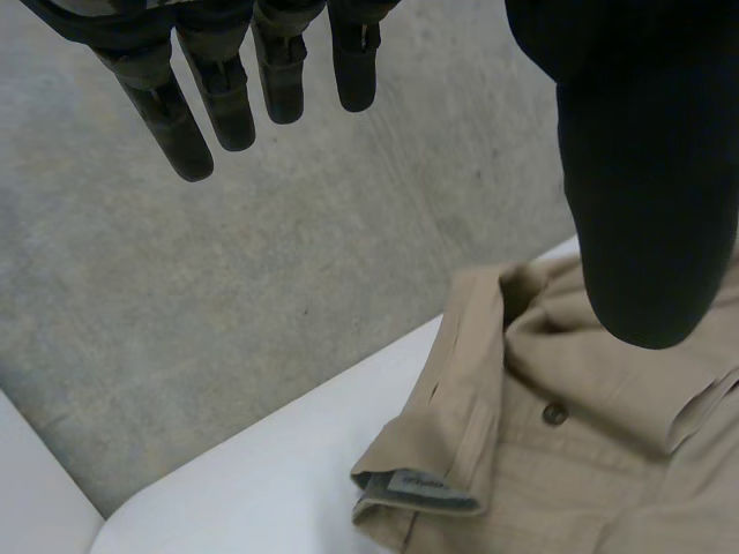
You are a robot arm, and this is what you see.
Depth reading at pixel (9, 134)? Give it in m. Format: JSON
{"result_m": 0.512}
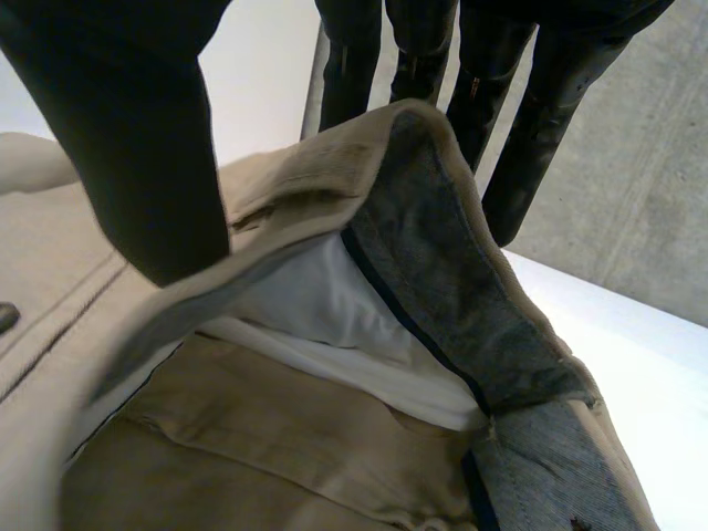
Depth reading at pixel (600, 133)? Give it in m. Format: JSON
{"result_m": 0.524}
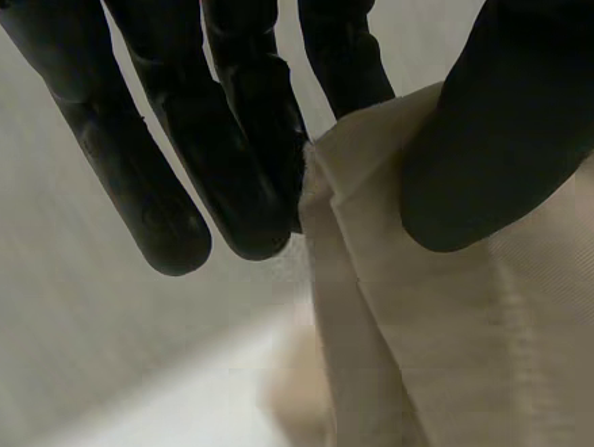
Depth reading at pixel (403, 71)? Give it in m. Format: JSON
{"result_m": 0.795}
